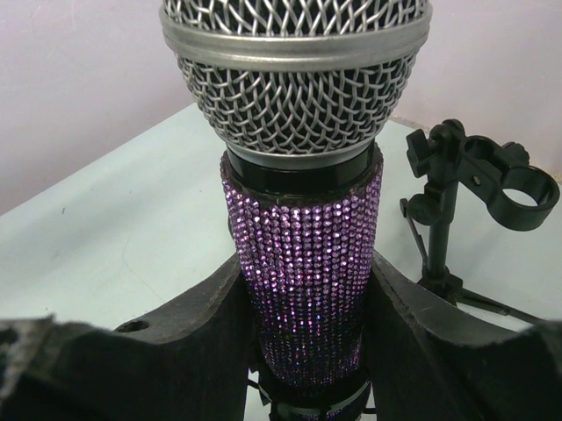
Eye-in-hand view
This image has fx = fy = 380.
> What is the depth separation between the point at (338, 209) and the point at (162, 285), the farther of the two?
35cm
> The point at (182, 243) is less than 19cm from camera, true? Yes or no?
No
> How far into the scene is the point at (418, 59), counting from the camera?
48cm
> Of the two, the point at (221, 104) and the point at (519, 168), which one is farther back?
The point at (519, 168)
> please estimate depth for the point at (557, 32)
34cm
